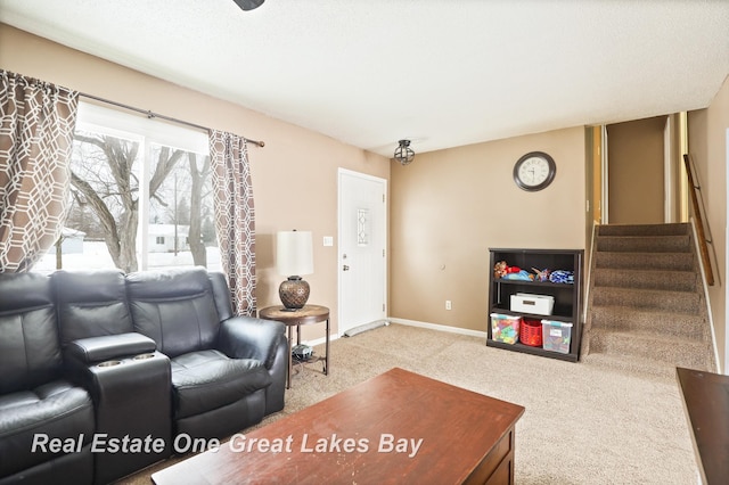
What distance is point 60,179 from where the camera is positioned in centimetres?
225

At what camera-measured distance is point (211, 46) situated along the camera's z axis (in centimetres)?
230

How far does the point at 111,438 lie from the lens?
171 centimetres

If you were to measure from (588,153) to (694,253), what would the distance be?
1.62 metres

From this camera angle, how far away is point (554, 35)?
2.16 metres

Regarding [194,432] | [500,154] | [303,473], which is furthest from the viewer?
[500,154]

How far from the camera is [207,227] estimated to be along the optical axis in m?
3.20

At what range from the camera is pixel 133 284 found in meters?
2.45

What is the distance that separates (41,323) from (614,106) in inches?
183

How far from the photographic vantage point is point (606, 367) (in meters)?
3.38

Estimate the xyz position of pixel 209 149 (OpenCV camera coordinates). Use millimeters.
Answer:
(-1341, -801, 3074)

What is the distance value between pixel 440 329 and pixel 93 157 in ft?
13.6

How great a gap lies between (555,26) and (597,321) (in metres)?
3.02

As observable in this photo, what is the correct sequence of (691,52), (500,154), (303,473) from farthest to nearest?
(500,154) → (691,52) → (303,473)

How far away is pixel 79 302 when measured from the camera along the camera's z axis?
7.11 ft

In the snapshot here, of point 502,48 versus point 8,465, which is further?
point 502,48

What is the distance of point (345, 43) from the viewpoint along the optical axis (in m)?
2.27

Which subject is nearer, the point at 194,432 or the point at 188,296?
the point at 194,432

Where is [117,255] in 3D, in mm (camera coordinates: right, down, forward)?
(-1834, 97, 2650)

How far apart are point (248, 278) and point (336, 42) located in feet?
6.64

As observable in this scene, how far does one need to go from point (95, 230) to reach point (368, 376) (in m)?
2.42

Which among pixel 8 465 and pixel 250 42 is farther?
pixel 250 42

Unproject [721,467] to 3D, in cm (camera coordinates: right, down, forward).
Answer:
(82, 51, 81)
